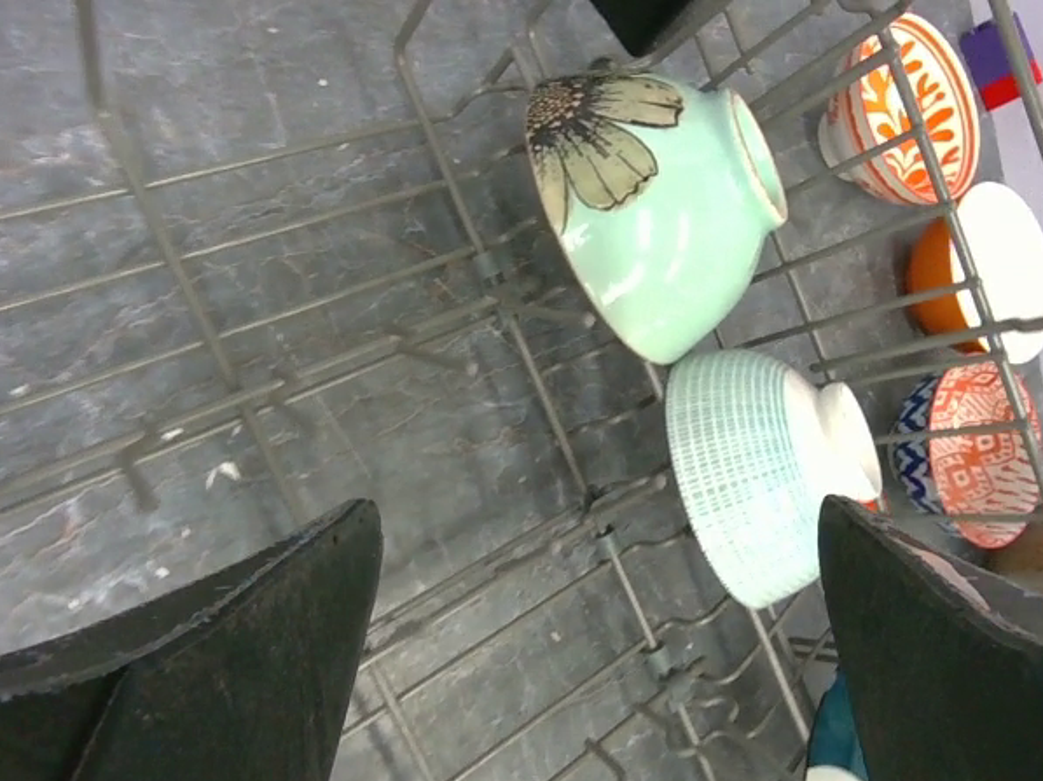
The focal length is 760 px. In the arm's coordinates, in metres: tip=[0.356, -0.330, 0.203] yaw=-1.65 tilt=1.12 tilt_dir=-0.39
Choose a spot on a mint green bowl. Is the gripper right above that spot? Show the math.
Mint green bowl: at (647, 149)
Spot straight below the gripper: (351, 528)
Error right in the picture: about 0.058 m
Error up in the picture: about 0.122 m
Picture right, in the arm's axes = (cos(yaw), sin(yaw)) = (cos(-1.65), sin(-1.65)) = (-0.079, -0.997)
Picture up, in the arm's axes = (-sin(yaw), cos(yaw)) = (0.997, -0.079)
Move = error right * picture right + error up * picture up = 0.058 * (-0.079, -0.997) + 0.122 * (0.997, -0.079) = (0.117, -0.067) m
Target = tip + move = (0.356, -0.330) + (0.117, -0.067) = (0.473, -0.397) m
Length of the move = sqrt(0.117^2 + (-0.067)^2) = 0.135 m
Lined up (within 0.02 m)? 0.135 >= 0.02, so no
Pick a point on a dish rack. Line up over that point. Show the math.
Dish rack: at (292, 280)
Spot straight below the gripper: (351, 528)
Error right in the picture: about -0.029 m
Error up in the picture: about 0.098 m
Picture right, in the arm's axes = (cos(yaw), sin(yaw)) = (cos(-1.65), sin(-1.65)) = (-0.079, -0.997)
Picture up, in the arm's axes = (-sin(yaw), cos(yaw)) = (0.997, -0.079)
Move = error right * picture right + error up * picture up = -0.029 * (-0.079, -0.997) + 0.098 * (0.997, -0.079) = (0.100, 0.021) m
Target = tip + move = (0.356, -0.330) + (0.100, 0.021) = (0.456, -0.309) m
Length of the move = sqrt(0.100^2 + 0.021^2) = 0.102 m
Lined up already (within 0.02 m)? 0.102 >= 0.02, so no
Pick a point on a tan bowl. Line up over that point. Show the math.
Tan bowl: at (1028, 559)
Spot straight below the gripper: (351, 528)
Error right in the picture: about 0.403 m
Error up in the picture: about -0.021 m
Picture right, in the arm's axes = (cos(yaw), sin(yaw)) = (cos(-1.65), sin(-1.65)) = (-0.079, -0.997)
Picture up, in the arm's axes = (-sin(yaw), cos(yaw)) = (0.997, -0.079)
Move = error right * picture right + error up * picture up = 0.403 * (-0.079, -0.997) + (-0.021) * (0.997, -0.079) = (-0.053, -0.400) m
Target = tip + move = (0.356, -0.330) + (-0.053, -0.400) = (0.303, -0.730) m
Length of the move = sqrt((-0.053)^2 + (-0.400)^2) = 0.403 m
Lined up already (within 0.02 m)? 0.403 >= 0.02, so no
